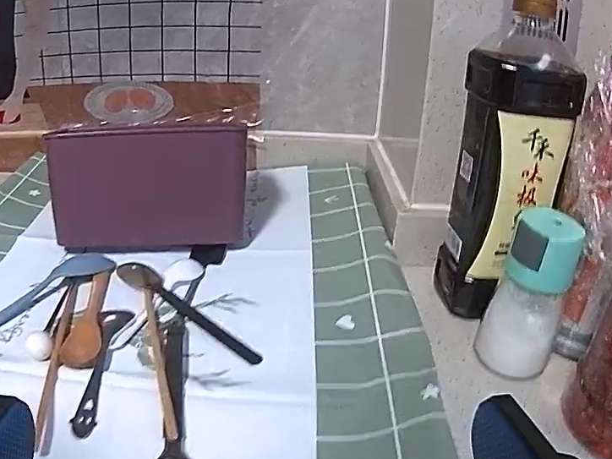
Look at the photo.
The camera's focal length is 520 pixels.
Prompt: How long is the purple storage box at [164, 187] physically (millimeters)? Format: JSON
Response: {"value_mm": 177}

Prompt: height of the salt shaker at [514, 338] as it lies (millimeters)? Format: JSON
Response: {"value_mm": 115}

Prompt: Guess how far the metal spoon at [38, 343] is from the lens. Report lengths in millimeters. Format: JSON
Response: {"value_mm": 351}

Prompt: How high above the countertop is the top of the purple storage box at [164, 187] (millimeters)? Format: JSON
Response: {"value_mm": 114}

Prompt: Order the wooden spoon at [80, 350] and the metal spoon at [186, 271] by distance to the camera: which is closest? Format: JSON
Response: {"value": "wooden spoon"}

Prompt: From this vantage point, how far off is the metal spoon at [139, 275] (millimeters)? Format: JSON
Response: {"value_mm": 443}

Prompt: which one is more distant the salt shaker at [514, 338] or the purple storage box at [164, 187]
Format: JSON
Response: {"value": "purple storage box"}

